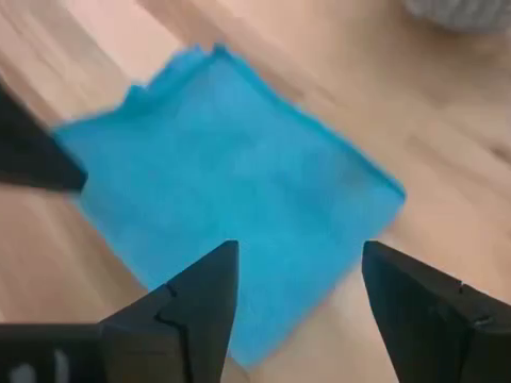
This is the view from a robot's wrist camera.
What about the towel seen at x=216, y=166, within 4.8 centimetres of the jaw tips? No.
